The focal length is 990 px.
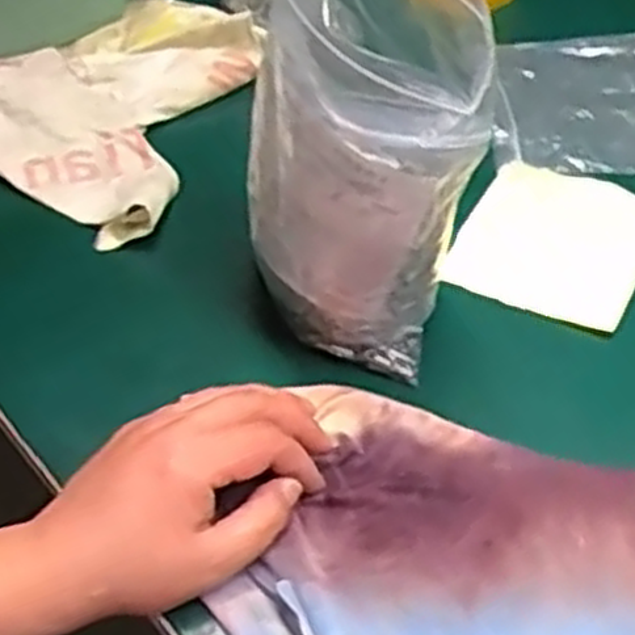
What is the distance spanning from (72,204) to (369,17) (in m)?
0.252

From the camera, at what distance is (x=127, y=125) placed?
2.070ft

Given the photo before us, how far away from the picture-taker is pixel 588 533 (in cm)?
44.4

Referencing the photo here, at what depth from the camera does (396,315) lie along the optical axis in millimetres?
483

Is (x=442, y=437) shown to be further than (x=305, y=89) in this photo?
Yes

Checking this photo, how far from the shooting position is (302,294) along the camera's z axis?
0.474 meters

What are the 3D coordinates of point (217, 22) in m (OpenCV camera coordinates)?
(-0.070, -0.206, 0.691)

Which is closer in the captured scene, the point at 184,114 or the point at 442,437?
the point at 442,437

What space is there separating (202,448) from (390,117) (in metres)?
0.159

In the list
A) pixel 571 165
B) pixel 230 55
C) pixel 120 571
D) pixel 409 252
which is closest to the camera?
pixel 120 571

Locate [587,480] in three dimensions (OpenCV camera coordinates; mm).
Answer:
(126, 76, 462)

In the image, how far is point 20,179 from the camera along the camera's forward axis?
2.006 feet

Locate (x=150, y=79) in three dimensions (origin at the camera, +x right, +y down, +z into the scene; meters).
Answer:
(-0.110, -0.156, 0.649)

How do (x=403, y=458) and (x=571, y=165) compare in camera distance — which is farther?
(x=571, y=165)

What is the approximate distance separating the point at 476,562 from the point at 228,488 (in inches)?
4.47

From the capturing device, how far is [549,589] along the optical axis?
1.398 ft

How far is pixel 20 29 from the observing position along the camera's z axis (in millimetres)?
653

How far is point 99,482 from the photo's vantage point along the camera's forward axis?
0.418 m

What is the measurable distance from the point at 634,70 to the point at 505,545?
0.373m

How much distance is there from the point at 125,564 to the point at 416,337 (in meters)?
0.191

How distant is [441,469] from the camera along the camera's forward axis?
467 mm

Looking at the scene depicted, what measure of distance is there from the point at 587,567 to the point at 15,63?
1.551 ft

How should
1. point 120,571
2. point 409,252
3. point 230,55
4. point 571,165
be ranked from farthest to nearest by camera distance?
point 230,55, point 571,165, point 409,252, point 120,571
